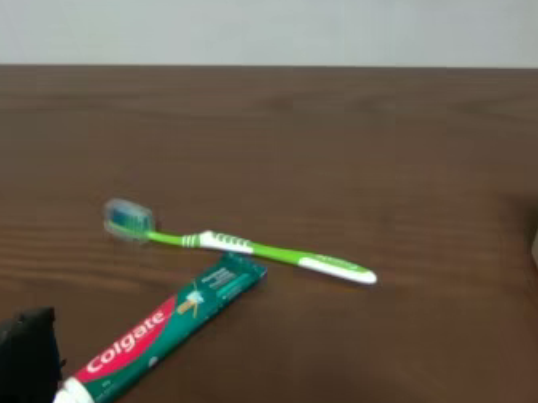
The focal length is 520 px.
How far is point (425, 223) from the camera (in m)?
0.378
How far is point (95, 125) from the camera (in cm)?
50.3
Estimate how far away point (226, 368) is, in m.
0.277
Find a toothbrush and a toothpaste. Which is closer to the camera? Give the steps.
Toothbrush: at (127, 216), depth ≈ 35.6 cm
Toothpaste: at (109, 375), depth ≈ 25.4 cm
Compare the depths: 25.4 < 35.6
Closer to the camera: toothpaste
